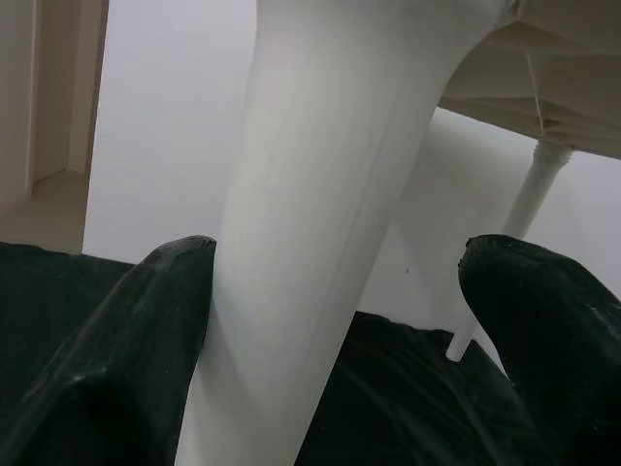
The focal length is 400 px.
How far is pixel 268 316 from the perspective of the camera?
0.079 metres

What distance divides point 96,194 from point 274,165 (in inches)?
21.82

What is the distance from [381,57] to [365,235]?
32mm

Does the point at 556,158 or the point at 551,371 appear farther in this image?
the point at 556,158

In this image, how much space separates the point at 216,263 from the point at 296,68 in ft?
0.140

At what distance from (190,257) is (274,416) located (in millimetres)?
40

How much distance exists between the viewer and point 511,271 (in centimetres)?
7.7

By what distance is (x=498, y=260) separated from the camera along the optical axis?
0.264 ft

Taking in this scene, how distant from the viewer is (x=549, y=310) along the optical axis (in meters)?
0.068

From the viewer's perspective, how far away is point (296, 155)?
2.73 inches

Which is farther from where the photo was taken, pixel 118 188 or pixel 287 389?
pixel 118 188

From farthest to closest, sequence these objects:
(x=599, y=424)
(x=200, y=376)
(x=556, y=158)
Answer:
(x=556, y=158) > (x=200, y=376) > (x=599, y=424)

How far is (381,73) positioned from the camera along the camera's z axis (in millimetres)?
62

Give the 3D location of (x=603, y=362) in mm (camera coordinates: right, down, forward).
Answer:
(43, 19, 58)

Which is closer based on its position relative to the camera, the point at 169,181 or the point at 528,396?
the point at 528,396

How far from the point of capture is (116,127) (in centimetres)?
52.4

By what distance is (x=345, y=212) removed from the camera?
0.073 meters

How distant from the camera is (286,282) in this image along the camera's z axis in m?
0.077

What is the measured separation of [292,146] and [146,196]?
0.539m

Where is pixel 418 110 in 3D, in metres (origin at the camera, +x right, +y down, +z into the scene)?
(0.018, -0.021, 0.067)

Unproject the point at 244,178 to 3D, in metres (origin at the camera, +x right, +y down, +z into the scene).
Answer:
(-0.013, -0.011, 0.076)

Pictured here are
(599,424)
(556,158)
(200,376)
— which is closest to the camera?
(599,424)

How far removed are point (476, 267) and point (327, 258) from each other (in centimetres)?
3.5
